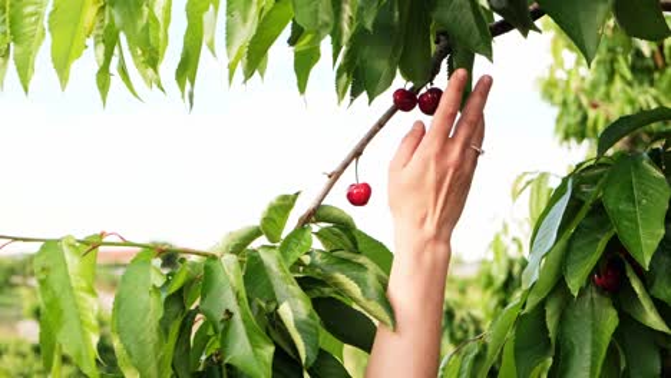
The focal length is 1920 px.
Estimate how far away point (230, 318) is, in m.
1.779
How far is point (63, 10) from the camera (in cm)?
181.5
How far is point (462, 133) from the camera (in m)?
1.957
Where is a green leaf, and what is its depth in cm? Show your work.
Pixel: (293, 307)
Endpoints: (265, 246), (314, 358)
Size in the image = √((314 − 265)² + (358 − 246)²) = 122 px
Physical size ≈ 11.5 cm
Distance from the camera = focal length × physical size / size in the image = 1920 × 11.5 / 122 = 181.0 cm
